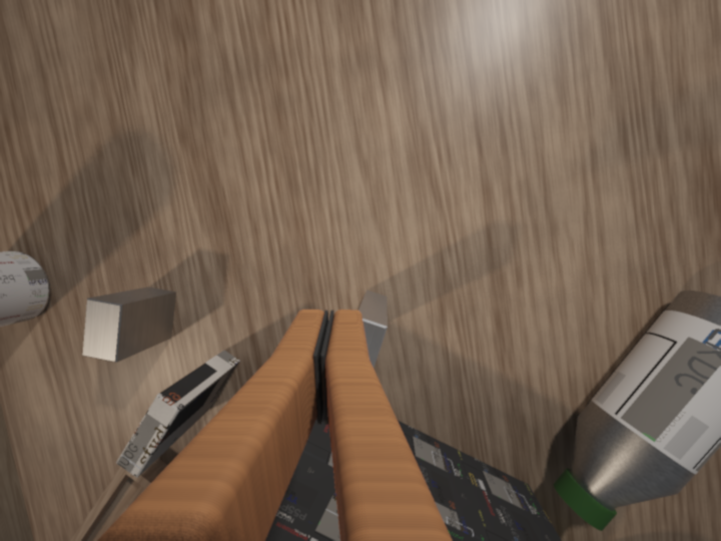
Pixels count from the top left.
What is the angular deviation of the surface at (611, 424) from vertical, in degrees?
about 22 deg

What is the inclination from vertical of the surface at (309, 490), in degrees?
about 90 deg

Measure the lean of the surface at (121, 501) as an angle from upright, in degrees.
about 89 deg

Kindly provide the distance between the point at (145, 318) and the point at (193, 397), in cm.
about 7 cm

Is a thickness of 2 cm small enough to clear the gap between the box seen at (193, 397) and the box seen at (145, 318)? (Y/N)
Y

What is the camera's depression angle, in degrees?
about 83 deg

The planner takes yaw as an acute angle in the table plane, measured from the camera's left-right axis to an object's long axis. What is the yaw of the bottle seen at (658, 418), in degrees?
about 56 deg

